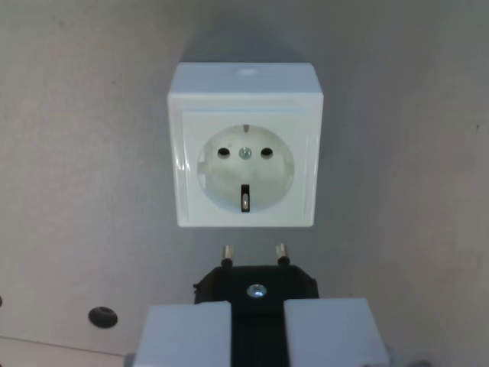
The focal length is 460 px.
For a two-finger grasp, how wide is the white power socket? That'd be about 6 cm.
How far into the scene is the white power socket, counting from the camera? I'd estimate 19 cm.
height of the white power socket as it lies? It stands 5 cm high.
